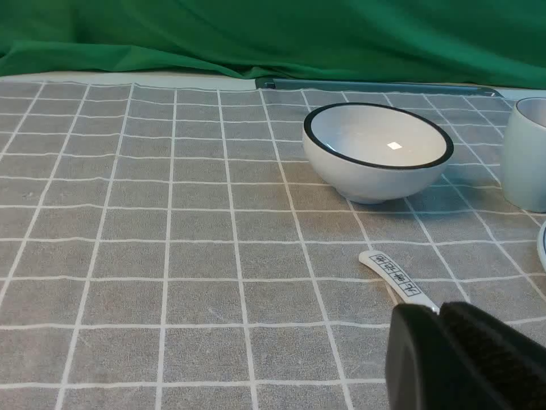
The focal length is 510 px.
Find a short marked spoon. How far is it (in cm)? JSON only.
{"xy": [394, 277], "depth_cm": 32.4}
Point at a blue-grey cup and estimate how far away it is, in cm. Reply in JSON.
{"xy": [544, 154], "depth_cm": 37.9}
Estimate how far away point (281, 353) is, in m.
0.279
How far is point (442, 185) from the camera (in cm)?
43.8
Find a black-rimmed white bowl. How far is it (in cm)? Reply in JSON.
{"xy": [373, 151], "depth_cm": 43.0}
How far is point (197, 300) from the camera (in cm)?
30.8
